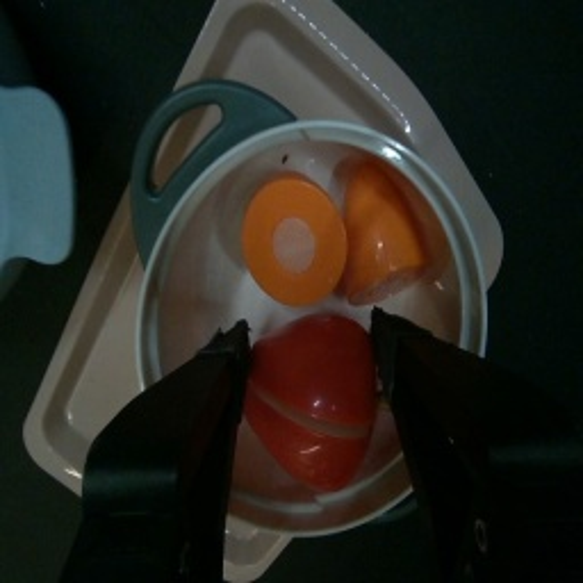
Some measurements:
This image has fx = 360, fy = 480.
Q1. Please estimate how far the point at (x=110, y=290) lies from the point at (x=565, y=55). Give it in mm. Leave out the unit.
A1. 213

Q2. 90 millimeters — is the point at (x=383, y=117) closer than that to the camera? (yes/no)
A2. no

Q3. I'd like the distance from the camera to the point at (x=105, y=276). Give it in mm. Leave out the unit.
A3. 161

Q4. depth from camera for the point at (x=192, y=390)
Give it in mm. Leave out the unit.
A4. 92

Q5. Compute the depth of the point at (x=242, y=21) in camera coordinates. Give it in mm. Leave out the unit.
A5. 137

